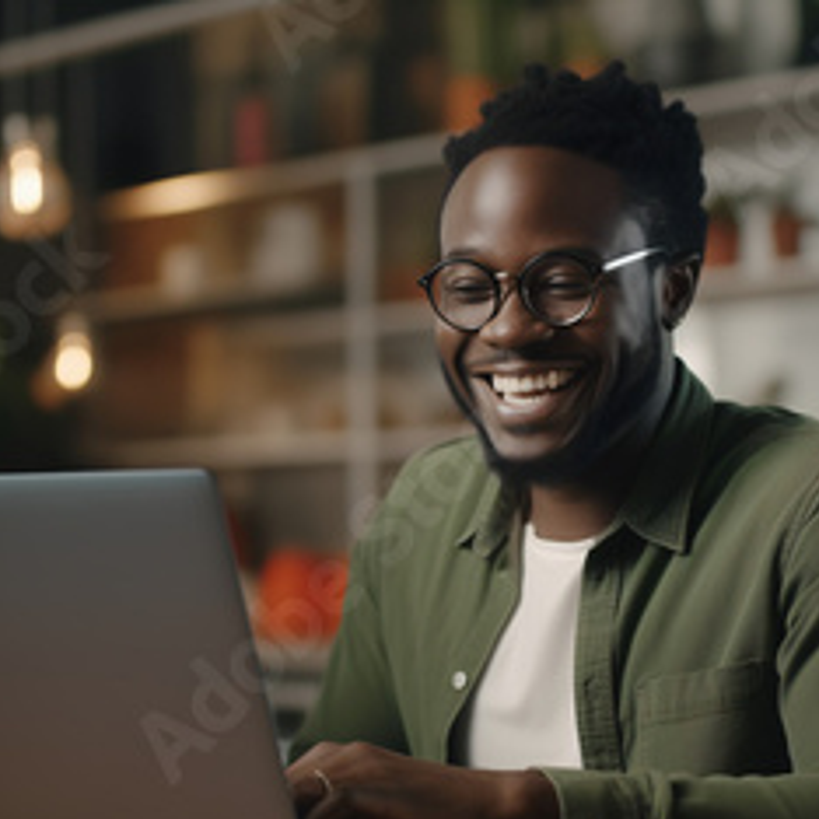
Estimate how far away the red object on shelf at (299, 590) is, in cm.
524.2
